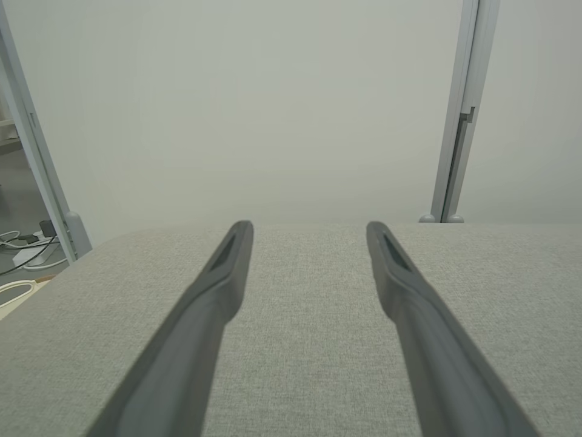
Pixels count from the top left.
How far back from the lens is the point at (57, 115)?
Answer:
73.6 centimeters
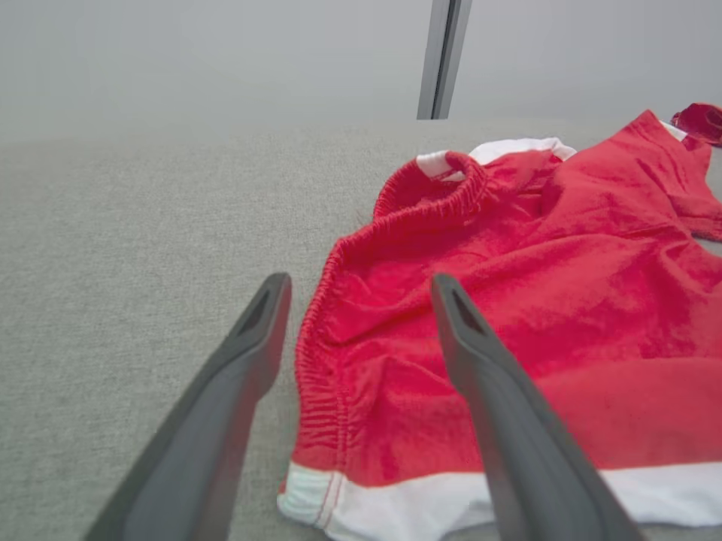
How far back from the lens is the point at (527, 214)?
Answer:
22.5 centimeters
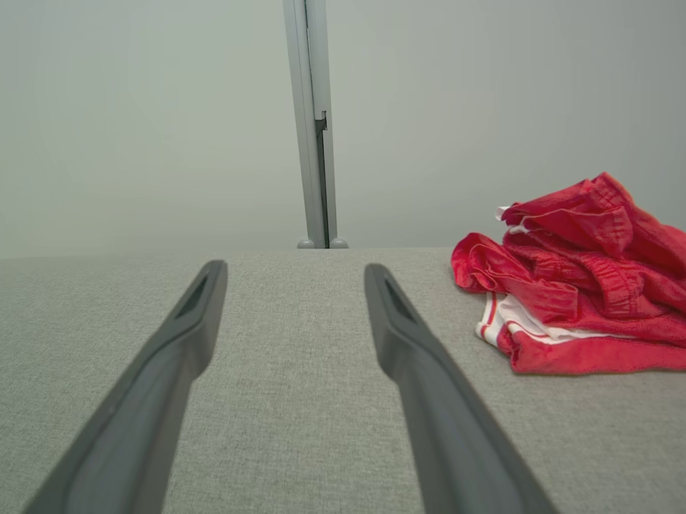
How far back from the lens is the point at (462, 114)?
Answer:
62.1 centimeters
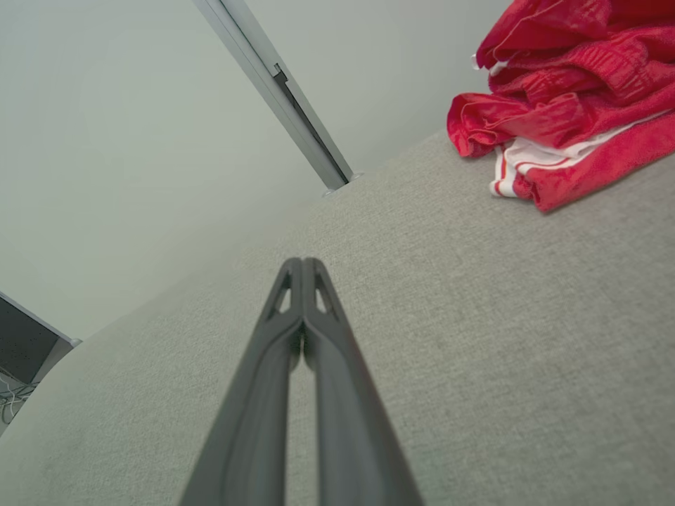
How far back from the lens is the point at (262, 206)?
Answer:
75.7 centimeters
